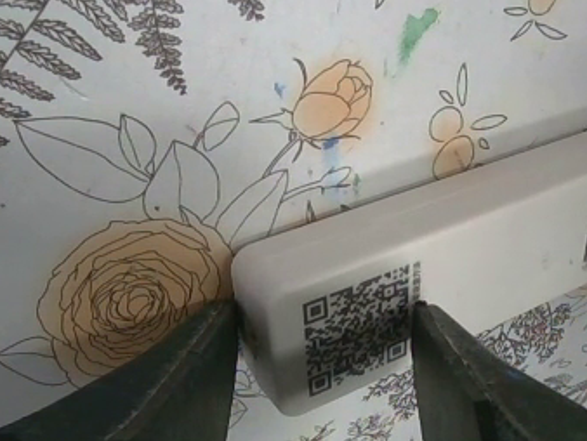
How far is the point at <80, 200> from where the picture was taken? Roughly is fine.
I'd estimate 0.13m.
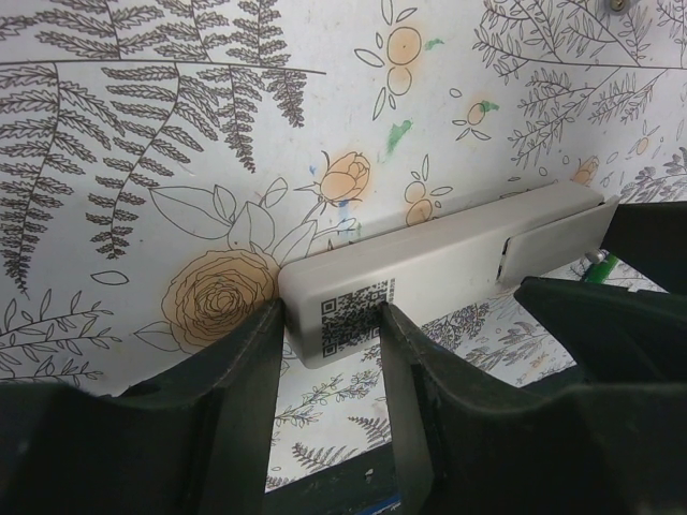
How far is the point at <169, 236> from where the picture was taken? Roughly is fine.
I'd estimate 0.12m.
